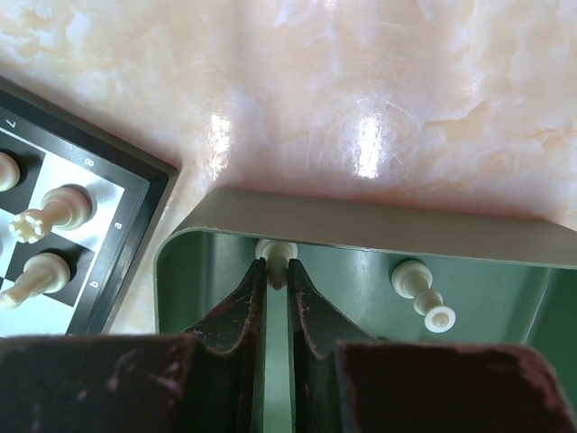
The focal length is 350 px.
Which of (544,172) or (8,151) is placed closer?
(8,151)

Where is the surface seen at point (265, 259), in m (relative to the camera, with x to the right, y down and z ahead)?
(-0.009, 0.016, 0.146)

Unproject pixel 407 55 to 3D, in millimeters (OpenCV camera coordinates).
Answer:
(49, -68, 145)

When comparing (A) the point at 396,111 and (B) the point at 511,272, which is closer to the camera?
(A) the point at 396,111

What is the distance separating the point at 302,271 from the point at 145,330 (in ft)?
0.350

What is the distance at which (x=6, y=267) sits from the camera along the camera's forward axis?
0.504 feet

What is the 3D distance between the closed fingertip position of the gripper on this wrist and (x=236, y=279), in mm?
35

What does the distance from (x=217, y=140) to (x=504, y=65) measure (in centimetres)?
12.6

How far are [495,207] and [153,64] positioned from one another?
16.6 cm

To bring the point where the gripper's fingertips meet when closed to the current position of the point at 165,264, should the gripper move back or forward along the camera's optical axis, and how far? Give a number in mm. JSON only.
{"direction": "back", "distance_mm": 35}

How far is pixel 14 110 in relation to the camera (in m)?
0.134

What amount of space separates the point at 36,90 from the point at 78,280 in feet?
0.272

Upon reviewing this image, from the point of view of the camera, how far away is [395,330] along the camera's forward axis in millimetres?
186

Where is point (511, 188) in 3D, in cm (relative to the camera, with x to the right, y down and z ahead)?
(10.5, -1.5, 16.4)

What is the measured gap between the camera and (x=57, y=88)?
146mm

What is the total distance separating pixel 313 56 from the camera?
145mm

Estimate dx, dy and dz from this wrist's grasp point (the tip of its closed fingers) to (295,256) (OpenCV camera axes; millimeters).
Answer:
(7, -3, 13)

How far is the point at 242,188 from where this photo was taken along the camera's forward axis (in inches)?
6.36

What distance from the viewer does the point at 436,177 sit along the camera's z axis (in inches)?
6.36

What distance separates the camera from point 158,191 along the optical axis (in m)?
0.145

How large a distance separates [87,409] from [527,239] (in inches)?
5.93

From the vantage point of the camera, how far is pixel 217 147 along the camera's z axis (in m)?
0.155

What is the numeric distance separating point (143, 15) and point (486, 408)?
16.4 cm

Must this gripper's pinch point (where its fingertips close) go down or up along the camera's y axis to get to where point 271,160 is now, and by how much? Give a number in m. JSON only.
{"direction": "up", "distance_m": 0.047}

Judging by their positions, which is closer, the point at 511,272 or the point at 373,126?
the point at 373,126
